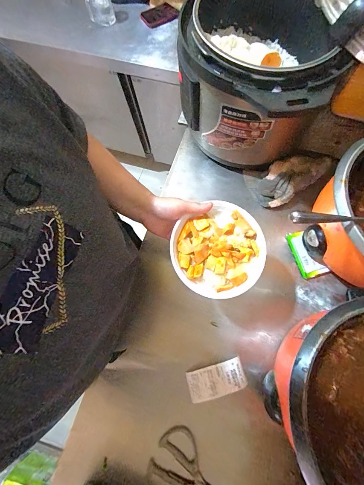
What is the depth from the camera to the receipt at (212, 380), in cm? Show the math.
Edge pixels: (188, 390), (244, 372)
True span across the line of sight ≈ 12.2 cm
Span in pixels = √((244 − 188)² + (390 − 372)²) = 59 px
Focal length ≈ 250 px
Depth = focal length × true span / span in pixels = 250 × 12.2 / 59 = 51.7 cm
